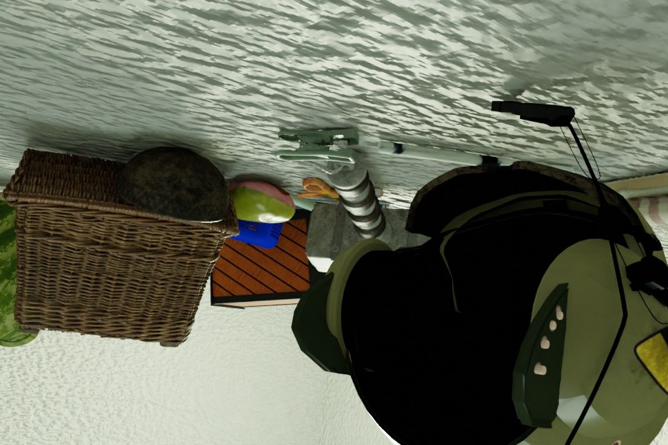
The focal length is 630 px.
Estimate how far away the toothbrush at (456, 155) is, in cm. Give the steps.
Opposite edges: (375, 145), (516, 160)
Real size parallel to the image plane ≈ 13.0 cm
Apparent size = √((516 − 375)² + (160 − 145)²) = 142 px
Depth = focal length × real size ÷ apparent size = 630 × 13.0 ÷ 142 = 57.7 cm
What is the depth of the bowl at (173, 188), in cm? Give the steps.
Opposite edges: (118, 178), (230, 202)
Real size parallel to the image plane ≈ 12.1 cm
Apparent size = √((230 − 118)² + (202 − 178)²) = 115 px
Depth = focal length × real size ÷ apparent size = 630 × 12.1 ÷ 115 = 66.3 cm
